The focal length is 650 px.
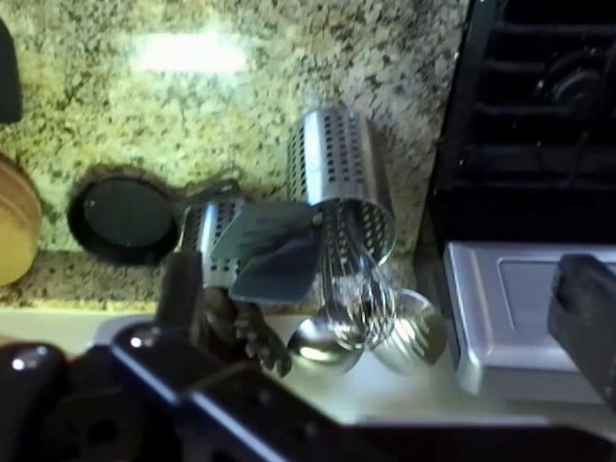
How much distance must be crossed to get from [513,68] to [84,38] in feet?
1.703

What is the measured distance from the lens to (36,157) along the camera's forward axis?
0.874m

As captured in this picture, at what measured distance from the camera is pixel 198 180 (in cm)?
91.2

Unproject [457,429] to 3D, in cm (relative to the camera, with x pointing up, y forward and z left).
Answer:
(-3.0, 9.9, -2.2)

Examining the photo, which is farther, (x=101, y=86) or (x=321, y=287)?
(x=101, y=86)

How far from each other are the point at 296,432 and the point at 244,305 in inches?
25.38

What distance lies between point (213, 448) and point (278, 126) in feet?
2.592

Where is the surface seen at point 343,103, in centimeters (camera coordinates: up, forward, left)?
(16.5, 84.4, -4.5)

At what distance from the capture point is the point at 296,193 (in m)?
0.799

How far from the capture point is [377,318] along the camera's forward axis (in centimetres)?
73.2

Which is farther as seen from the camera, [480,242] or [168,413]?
[480,242]

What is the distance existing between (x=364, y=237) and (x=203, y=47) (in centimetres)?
30.3

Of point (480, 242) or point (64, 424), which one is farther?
point (480, 242)

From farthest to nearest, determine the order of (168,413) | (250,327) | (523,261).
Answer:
(523,261), (250,327), (168,413)

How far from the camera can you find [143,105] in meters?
0.832

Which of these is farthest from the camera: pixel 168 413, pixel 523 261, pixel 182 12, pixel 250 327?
pixel 523 261

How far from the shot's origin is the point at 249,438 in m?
0.084

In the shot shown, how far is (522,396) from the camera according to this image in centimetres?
74.8

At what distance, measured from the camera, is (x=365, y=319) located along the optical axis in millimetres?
731

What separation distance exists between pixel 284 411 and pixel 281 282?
1.850 ft

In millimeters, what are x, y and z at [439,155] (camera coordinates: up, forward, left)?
(103, 893, -176)

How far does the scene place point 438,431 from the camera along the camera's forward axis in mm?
98

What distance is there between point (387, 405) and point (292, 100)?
0.401m
